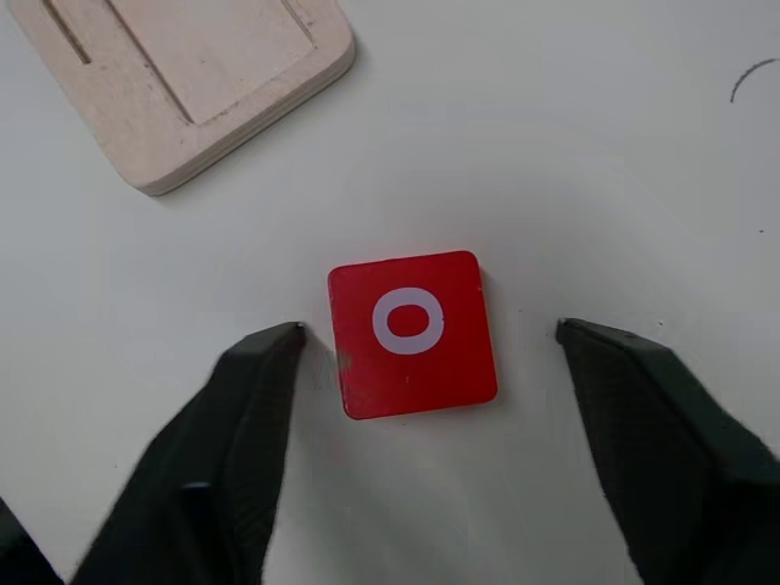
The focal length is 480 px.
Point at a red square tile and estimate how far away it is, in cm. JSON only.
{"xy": [410, 317], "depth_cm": 10.4}
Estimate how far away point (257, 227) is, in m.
0.118
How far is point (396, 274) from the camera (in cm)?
10.5
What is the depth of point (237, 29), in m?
0.121
